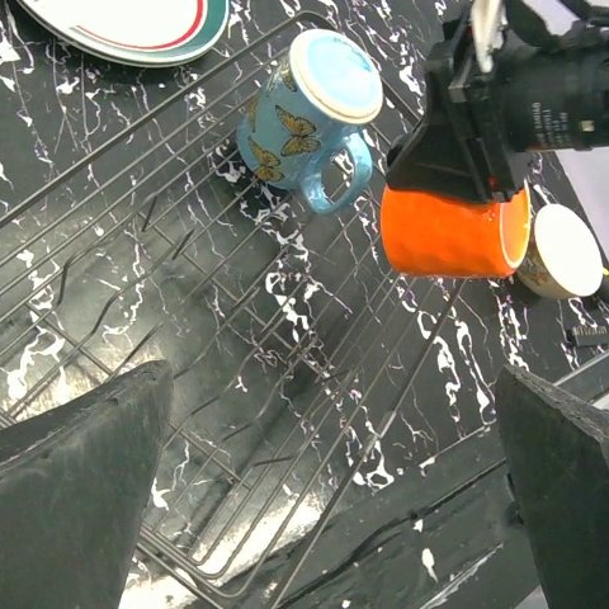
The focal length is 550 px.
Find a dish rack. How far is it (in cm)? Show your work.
Pixel: (176, 265)
Edge pixels: (91, 153), (357, 497)
Size in pixels = sqrt((357 - 91)^2 + (497 - 153)^2) = 435 px
Actual size: about 36.4 cm
Depth = focal length * actual size / size in pixels = 550 * 36.4 / 435 = 46.0 cm
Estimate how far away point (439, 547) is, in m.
0.500
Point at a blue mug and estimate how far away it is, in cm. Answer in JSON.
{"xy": [317, 100], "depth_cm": 40.2}
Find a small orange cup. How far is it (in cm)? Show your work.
Pixel: (449, 237)
Edge pixels: (381, 232), (529, 232)
Size in pixels = 529 - 381 = 148 px
Actual size: about 10.5 cm
Depth = focal length * actual size / size in pixels = 550 * 10.5 / 148 = 39.0 cm
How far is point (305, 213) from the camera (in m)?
0.538
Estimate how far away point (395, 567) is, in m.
0.471
